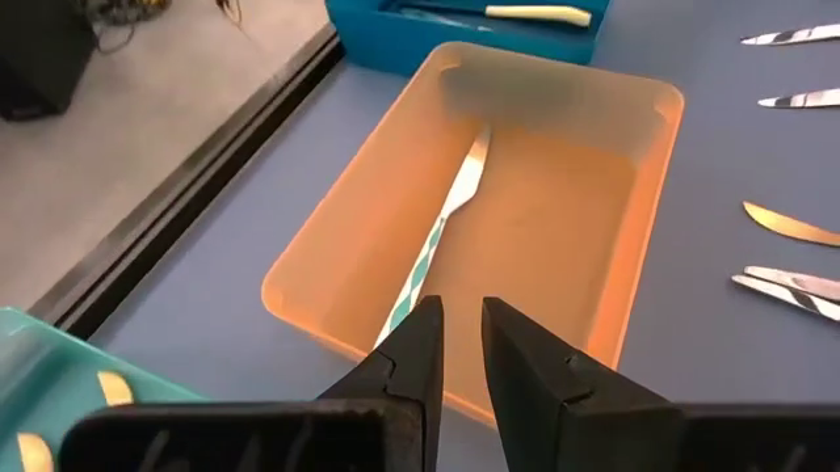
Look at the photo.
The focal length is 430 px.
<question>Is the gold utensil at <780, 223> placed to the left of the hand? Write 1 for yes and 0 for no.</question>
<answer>0</answer>
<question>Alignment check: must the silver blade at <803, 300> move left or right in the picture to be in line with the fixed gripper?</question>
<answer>Left.</answer>
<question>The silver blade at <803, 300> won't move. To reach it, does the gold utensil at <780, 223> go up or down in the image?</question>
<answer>Down.</answer>
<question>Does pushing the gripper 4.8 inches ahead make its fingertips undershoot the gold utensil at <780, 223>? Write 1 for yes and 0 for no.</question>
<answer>1</answer>
